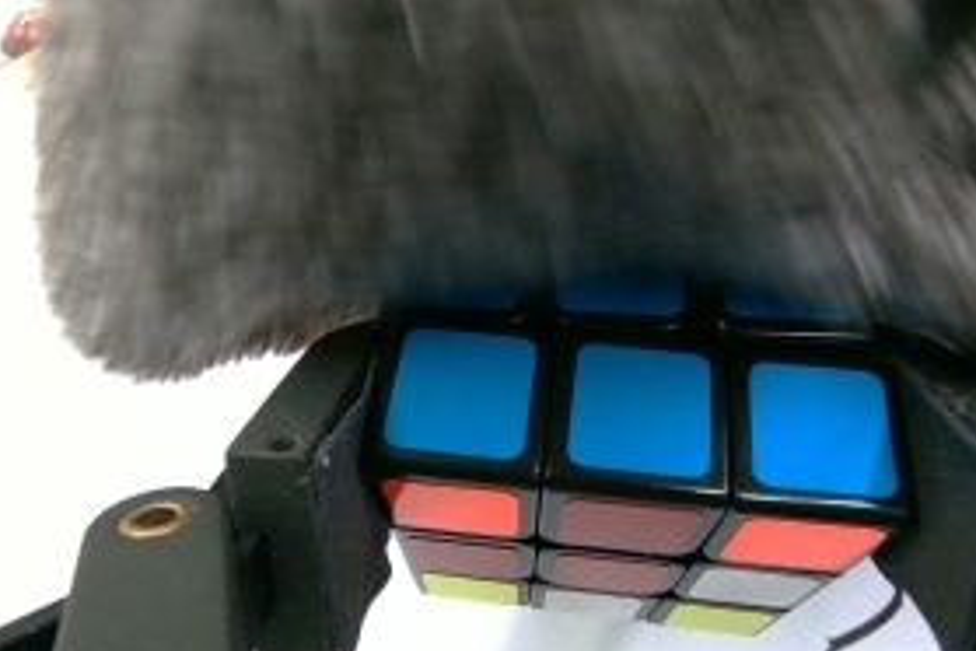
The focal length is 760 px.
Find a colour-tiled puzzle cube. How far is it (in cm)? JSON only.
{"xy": [641, 467], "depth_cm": 8.2}
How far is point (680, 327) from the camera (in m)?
0.089
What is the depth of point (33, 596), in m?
0.201
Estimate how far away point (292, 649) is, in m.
0.079
